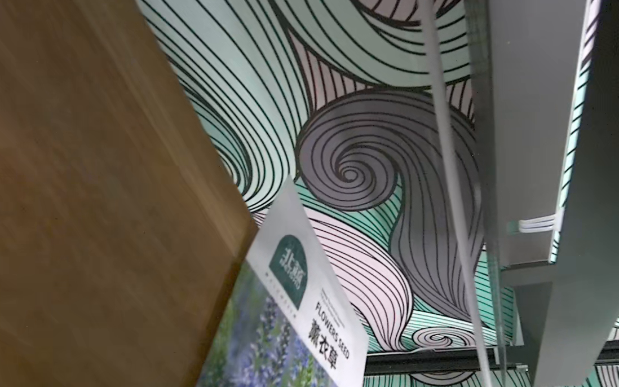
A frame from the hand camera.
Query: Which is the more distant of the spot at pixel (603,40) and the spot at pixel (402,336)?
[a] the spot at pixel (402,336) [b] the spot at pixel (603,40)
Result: a
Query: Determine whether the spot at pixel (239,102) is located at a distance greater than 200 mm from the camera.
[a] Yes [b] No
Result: a
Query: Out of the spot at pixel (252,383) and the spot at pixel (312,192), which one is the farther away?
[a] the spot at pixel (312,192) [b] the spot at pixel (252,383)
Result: a
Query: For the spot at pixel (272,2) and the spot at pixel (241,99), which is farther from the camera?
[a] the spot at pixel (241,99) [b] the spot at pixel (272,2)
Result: a
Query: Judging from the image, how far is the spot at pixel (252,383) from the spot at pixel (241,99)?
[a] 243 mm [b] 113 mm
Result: a
